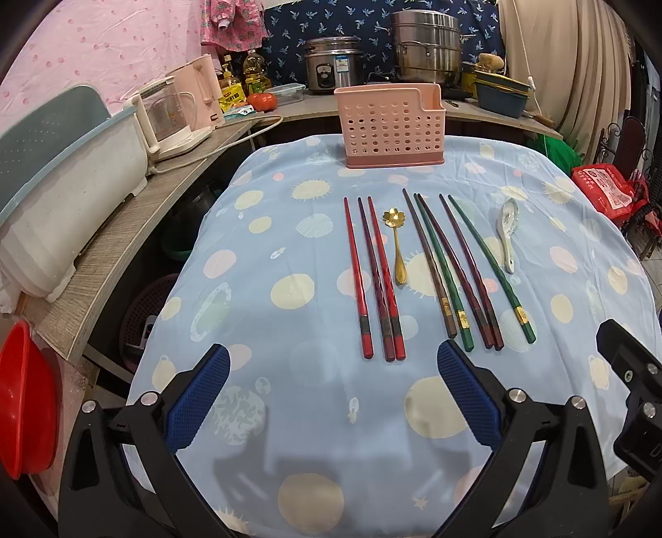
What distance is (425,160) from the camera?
41.8cm

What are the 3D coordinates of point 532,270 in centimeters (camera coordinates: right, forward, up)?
(23.6, 23.0, -0.3)

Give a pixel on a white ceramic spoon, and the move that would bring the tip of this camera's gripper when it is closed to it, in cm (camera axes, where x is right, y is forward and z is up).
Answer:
(508, 232), offset (23.4, 14.5, 8.3)

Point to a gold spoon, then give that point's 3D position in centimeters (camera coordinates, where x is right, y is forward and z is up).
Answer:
[396, 244], at (7.6, 29.0, 2.8)

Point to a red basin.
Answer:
(25,397)

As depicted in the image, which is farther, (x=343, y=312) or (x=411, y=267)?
(x=411, y=267)

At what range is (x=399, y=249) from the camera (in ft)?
0.930

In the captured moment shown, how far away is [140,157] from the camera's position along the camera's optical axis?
370 mm

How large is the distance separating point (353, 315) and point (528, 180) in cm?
41.1

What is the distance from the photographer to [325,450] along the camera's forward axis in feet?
0.499

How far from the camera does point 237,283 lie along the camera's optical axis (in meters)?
0.279

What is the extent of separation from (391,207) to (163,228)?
66.0 centimetres

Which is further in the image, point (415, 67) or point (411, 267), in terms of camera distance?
point (415, 67)

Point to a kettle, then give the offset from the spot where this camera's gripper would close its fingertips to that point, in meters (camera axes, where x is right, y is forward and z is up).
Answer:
[178, 112], offset (-0.398, 0.350, 0.441)

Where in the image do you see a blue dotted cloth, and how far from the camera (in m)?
[290, 290], 0.265 m

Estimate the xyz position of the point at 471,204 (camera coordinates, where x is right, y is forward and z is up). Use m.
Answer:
(0.203, 0.322, 0.093)

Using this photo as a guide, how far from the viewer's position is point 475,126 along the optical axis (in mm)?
703

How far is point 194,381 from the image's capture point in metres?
0.077

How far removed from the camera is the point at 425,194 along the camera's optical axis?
13.84 inches

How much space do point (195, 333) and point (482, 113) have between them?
0.960 meters

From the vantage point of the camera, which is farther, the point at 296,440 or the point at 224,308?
the point at 224,308

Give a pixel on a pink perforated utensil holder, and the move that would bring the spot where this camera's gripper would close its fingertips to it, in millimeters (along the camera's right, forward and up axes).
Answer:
[390, 126], offset (99, 243, 274)

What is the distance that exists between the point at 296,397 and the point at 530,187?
1.579 ft
